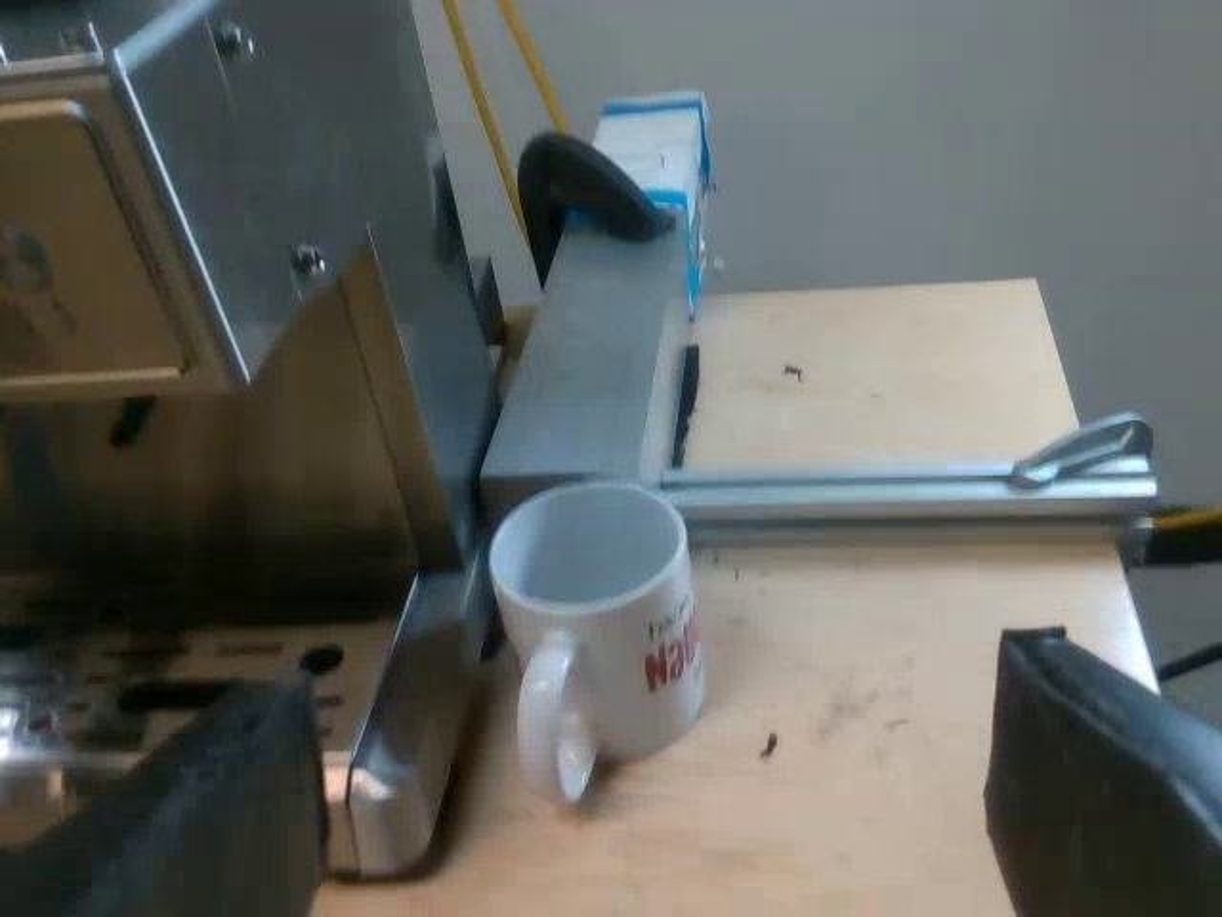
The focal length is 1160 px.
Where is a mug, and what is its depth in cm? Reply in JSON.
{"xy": [608, 612], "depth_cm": 44.0}
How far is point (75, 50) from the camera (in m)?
0.292
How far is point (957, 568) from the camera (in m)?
0.565
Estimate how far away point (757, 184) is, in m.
1.158
